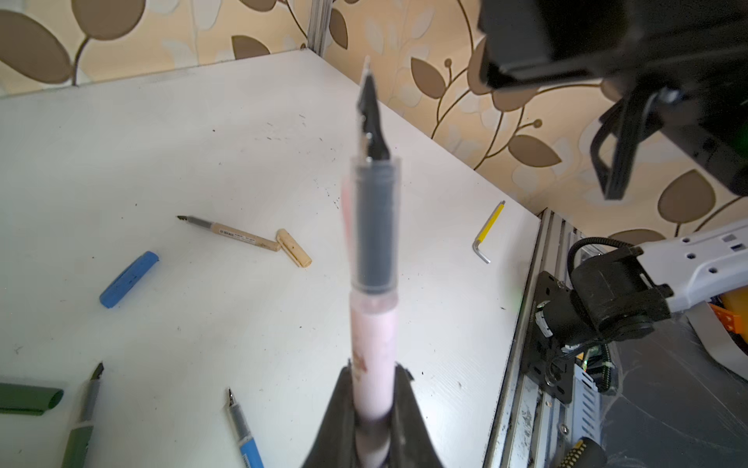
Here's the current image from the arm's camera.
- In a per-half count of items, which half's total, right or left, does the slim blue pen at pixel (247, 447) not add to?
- right
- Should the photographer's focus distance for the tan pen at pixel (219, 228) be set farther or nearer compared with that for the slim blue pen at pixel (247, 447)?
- farther
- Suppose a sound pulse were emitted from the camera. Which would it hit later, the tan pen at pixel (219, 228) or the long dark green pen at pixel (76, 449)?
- the tan pen
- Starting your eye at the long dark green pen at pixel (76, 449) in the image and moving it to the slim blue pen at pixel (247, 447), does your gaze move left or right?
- right
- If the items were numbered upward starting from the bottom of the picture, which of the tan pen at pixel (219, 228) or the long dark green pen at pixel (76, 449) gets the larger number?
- the tan pen
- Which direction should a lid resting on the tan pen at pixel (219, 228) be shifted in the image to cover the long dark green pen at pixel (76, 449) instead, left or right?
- left
